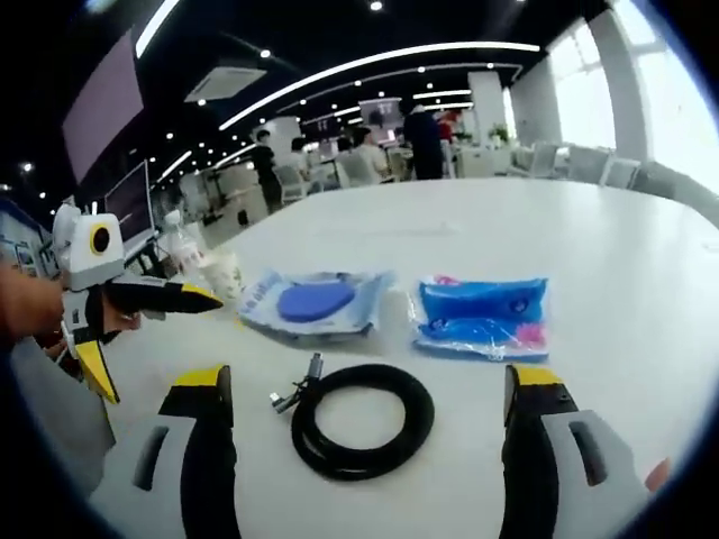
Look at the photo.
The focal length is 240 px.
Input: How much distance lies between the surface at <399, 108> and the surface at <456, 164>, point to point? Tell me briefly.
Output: approx 1.19 m
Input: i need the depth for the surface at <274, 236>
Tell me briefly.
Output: The surface at <274, 236> sits about 0.64 m away.
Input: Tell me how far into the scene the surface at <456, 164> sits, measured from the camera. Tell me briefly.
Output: Its depth is about 2.71 m.
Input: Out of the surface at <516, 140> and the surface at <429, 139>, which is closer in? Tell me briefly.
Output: The surface at <429, 139>.
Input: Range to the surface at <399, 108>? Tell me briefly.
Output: Depth: 2.87 m.
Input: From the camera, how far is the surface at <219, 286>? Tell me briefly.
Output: Maybe 0.32 m.
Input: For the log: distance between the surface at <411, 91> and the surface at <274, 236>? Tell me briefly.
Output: Around 5.96 m, point to point.
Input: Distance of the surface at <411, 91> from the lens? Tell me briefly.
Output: Close to 4.66 m.
